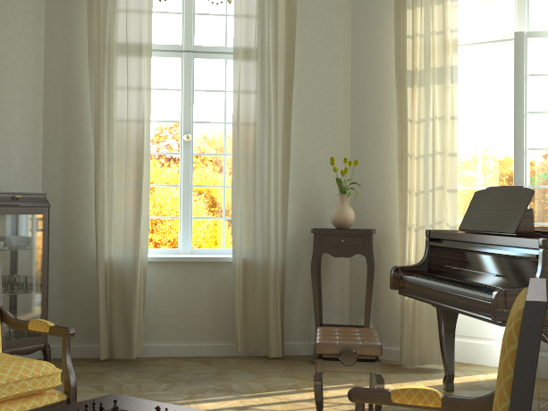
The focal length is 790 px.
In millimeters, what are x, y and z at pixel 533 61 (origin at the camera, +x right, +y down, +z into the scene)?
(2017, -1128, 6313)

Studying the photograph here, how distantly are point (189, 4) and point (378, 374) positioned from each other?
4097mm

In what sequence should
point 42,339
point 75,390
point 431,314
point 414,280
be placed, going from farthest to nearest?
1. point 431,314
2. point 42,339
3. point 414,280
4. point 75,390

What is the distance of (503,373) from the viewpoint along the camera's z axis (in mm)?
1916

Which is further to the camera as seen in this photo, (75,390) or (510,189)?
(510,189)

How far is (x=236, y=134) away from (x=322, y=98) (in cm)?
89

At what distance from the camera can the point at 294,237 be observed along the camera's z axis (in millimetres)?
7019

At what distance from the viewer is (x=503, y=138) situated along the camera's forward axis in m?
6.69

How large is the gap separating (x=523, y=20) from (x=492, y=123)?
0.87 metres

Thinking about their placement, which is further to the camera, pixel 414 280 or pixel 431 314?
pixel 431 314

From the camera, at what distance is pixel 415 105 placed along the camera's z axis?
6611mm

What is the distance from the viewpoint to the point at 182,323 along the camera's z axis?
22.4ft

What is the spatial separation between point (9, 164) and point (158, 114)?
1.44m

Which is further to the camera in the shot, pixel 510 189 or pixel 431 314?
pixel 431 314

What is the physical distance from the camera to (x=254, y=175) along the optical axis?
6770mm

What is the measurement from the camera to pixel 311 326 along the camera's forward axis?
7.05m

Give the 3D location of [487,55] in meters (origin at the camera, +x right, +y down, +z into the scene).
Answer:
(1.79, -1.26, 6.77)

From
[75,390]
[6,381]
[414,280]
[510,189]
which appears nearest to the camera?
[6,381]

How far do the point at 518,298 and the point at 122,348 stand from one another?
4.80 metres

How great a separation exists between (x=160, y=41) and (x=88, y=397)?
131 inches

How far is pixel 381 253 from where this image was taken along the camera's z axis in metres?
6.95

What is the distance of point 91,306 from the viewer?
6675 mm

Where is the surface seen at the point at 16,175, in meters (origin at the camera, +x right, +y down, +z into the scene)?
(-2.11, -0.24, 6.37)
